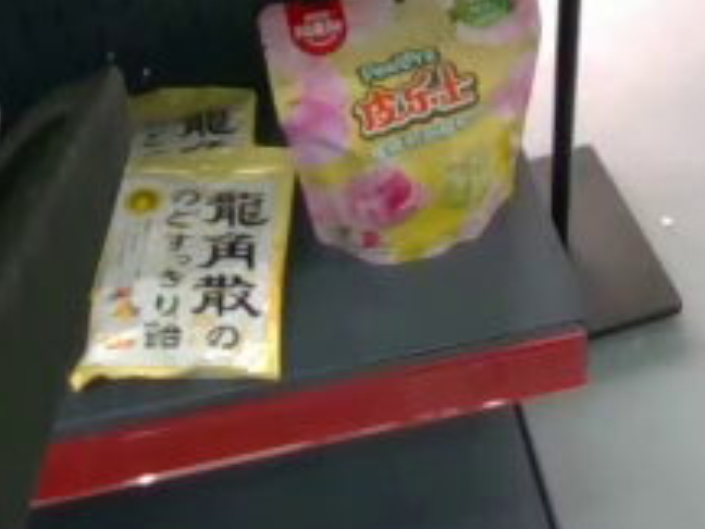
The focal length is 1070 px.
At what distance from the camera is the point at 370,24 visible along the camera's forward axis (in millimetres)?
640

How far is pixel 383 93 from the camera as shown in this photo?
66.9 cm

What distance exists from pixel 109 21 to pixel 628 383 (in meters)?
0.790

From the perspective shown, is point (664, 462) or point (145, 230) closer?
point (145, 230)

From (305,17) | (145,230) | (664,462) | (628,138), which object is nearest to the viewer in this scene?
(305,17)

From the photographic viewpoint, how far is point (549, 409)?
130.2 cm

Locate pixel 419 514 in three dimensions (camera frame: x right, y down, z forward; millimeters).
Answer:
(71, 246, 1099)

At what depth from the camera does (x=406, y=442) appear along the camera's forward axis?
3.749 feet

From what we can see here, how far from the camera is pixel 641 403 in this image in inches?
51.35

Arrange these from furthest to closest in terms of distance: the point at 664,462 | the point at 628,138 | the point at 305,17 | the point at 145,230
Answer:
1. the point at 628,138
2. the point at 664,462
3. the point at 145,230
4. the point at 305,17

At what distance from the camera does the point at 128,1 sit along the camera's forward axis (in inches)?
32.49

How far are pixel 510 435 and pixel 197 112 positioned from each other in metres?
0.502

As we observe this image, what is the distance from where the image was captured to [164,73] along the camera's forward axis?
0.876m

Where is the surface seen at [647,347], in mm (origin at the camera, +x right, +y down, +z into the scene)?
(376, 106, 1352)

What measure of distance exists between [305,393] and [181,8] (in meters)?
0.325

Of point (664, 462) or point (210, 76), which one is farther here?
point (664, 462)

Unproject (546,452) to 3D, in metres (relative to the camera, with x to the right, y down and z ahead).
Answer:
(0.231, 0.218, 1.273)

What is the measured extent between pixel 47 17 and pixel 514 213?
1.253ft

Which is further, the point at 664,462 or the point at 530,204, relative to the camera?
the point at 664,462

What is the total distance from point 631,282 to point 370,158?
76.0cm

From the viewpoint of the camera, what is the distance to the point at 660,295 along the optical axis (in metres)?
1.350

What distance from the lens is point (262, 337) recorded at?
715 mm

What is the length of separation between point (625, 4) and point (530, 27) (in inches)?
47.75
